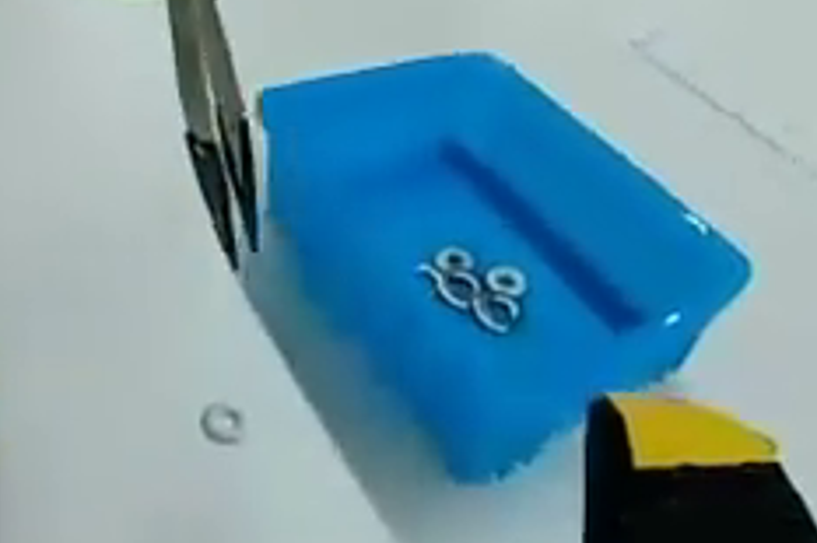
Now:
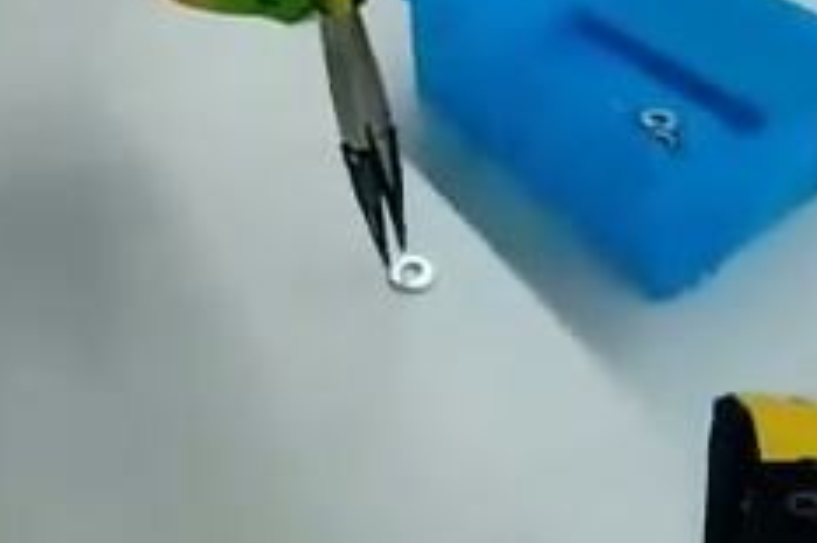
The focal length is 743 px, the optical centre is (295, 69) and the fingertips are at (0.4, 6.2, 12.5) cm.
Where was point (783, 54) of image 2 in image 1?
[646, 240]
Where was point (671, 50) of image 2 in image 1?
[535, 202]
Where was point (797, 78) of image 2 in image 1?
[655, 268]
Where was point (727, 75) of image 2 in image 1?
[586, 242]
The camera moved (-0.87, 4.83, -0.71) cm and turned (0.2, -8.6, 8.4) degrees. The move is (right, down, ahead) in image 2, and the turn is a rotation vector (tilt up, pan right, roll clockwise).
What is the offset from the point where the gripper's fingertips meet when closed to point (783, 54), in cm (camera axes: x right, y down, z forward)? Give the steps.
In image 1: (646, 240)
Lens distortion: too large to triangulate
Depth by eye ≈ 24.1 cm
Right of the camera ≈ 18.8 cm
Down from the camera ≈ -0.6 cm
Offset = (right, down, depth) − fingertips = (18.8, -0.6, 24.1) − (0.4, 6.2, 12.5) = (18.4, -6.8, 11.6) cm
Between the fingers? no
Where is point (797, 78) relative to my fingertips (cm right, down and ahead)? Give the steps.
In image 1: (655, 268)
Lens distortion: too large to triangulate
Depth by eye ≈ 23.6 cm
Right of the camera ≈ 19.1 cm
Down from the camera ≈ 0.3 cm
Offset = (right, down, depth) − fingertips = (19.1, 0.3, 23.6) − (0.4, 6.2, 12.5) = (18.7, -5.9, 11.1) cm
Between the fingers? no
